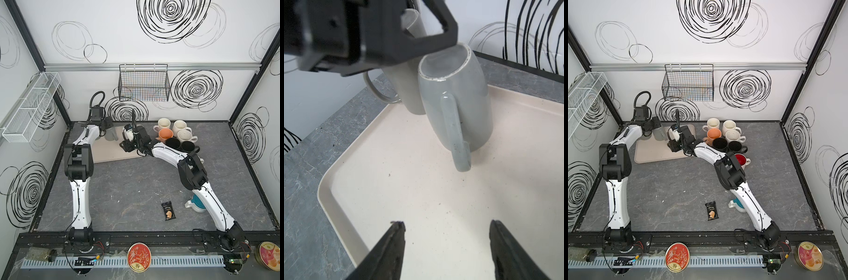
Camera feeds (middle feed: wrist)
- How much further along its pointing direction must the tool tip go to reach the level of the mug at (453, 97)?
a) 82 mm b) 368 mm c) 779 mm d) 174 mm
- a
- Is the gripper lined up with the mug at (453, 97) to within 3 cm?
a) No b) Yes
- a
